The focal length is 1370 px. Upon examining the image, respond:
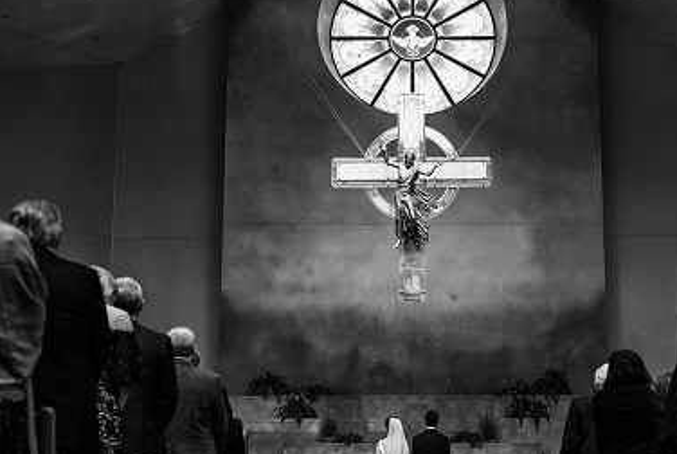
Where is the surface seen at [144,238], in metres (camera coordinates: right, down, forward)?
(-2.38, 0.15, 17.04)

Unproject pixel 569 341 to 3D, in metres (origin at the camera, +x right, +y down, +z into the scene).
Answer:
(2.77, 1.37, 16.31)

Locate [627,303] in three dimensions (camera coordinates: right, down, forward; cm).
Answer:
(352, 93, 1657)

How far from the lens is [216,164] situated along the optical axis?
56.9 ft

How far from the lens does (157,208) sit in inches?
676

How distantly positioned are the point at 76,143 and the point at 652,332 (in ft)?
24.1

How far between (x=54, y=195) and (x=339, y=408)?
4.20 m

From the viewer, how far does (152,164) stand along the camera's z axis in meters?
17.2

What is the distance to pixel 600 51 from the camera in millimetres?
17232

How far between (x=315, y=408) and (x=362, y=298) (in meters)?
1.47

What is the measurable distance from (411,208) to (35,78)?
5382mm

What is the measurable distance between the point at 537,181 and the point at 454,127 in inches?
48.1

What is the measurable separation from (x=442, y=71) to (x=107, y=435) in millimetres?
13280

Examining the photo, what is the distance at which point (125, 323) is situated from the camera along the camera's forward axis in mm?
4887

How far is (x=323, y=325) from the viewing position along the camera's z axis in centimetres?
1667

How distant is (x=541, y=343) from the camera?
53.7ft

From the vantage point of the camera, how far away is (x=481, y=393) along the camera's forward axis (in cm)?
1631

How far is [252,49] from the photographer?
17.3 meters
